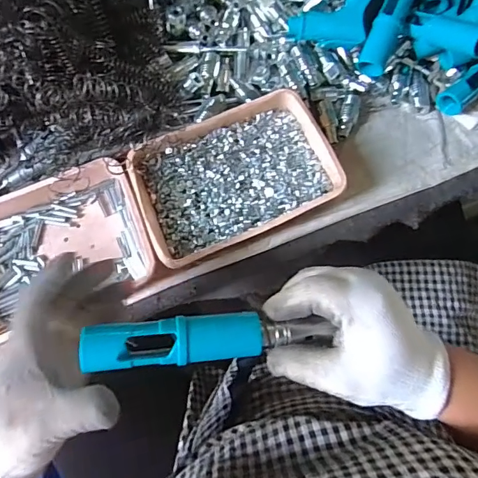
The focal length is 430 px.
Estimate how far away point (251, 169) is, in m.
0.43
